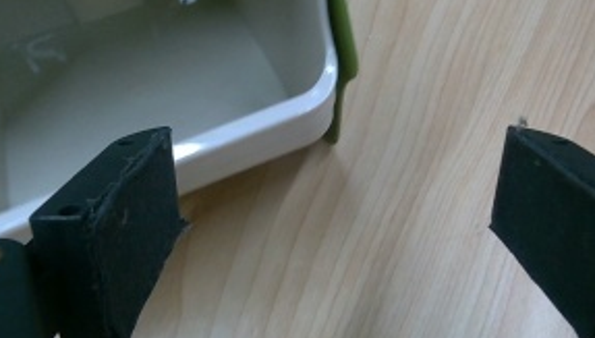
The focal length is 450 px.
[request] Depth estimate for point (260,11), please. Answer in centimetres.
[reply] 20.6
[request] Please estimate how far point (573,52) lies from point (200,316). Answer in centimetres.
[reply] 21.2
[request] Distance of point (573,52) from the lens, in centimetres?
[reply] 21.8
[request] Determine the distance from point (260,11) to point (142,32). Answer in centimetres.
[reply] 7.1
